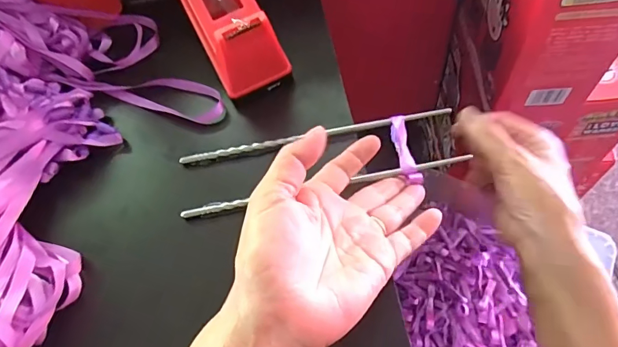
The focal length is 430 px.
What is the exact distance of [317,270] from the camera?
22.8 centimetres

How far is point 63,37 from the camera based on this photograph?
39.6 centimetres

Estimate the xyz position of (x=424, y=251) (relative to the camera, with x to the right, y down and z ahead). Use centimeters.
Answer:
(19.3, 13.0, 71.3)

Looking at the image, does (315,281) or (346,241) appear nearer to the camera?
(315,281)

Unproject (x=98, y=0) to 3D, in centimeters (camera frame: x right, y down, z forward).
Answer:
(-22.4, -18.4, 45.4)

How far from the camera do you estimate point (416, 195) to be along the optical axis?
0.310 meters

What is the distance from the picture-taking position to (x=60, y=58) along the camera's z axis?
1.297 ft

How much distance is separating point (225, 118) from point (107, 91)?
0.119 meters

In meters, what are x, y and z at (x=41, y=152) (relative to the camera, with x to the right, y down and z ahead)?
(-0.221, -0.017, 0.353)

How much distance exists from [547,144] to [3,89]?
1.448ft

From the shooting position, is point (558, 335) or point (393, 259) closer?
point (393, 259)

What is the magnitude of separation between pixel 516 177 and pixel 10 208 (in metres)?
0.383

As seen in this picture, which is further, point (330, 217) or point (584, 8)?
point (584, 8)

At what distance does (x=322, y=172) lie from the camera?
289mm

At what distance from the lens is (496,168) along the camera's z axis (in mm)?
327

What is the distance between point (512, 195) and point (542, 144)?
0.168 ft

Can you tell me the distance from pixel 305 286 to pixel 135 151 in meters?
0.230

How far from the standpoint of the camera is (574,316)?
29.4 cm

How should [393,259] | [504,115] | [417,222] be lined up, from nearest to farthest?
[393,259]
[417,222]
[504,115]

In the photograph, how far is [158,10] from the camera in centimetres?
48.2

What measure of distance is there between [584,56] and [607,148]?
0.947ft

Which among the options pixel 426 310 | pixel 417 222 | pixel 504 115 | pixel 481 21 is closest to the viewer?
pixel 417 222

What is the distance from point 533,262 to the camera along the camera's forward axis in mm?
314
